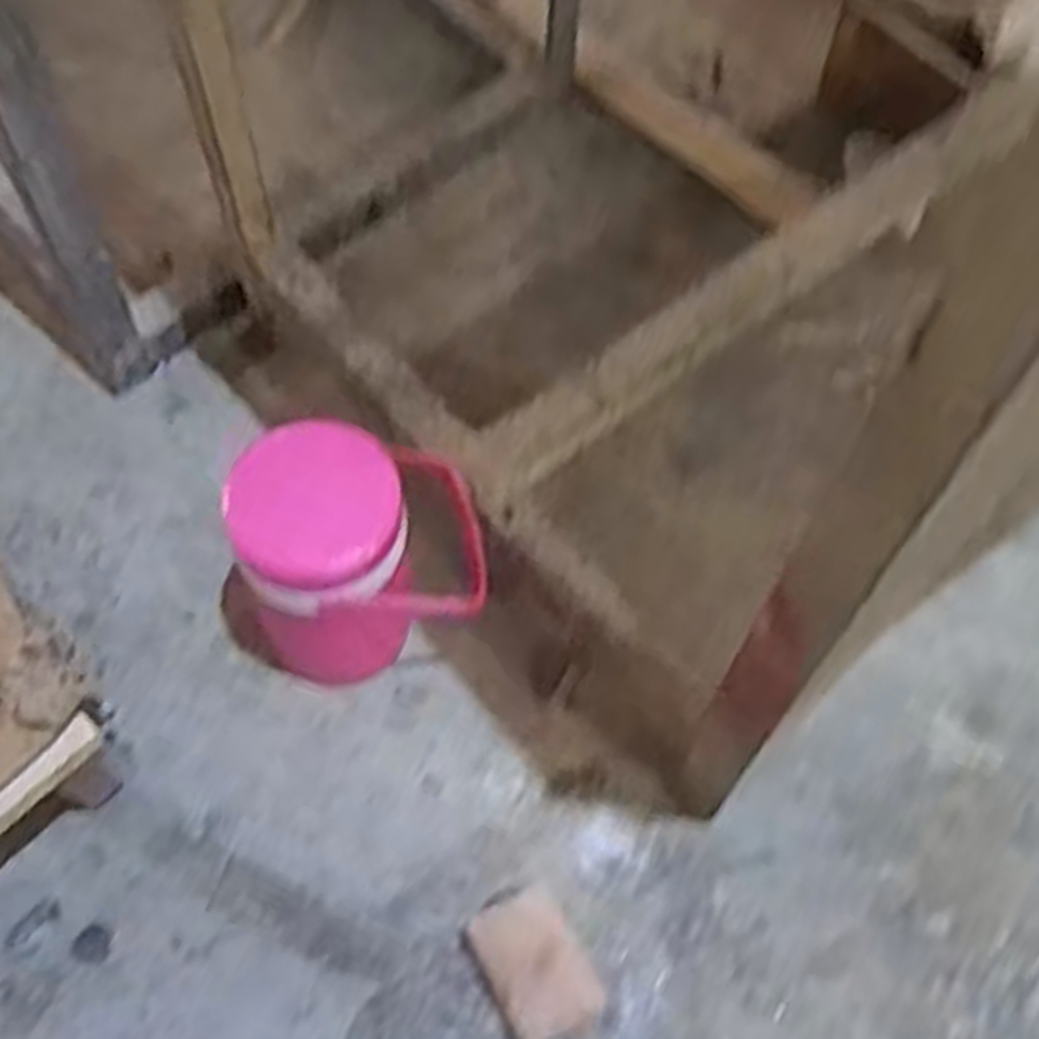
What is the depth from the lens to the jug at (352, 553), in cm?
81.5
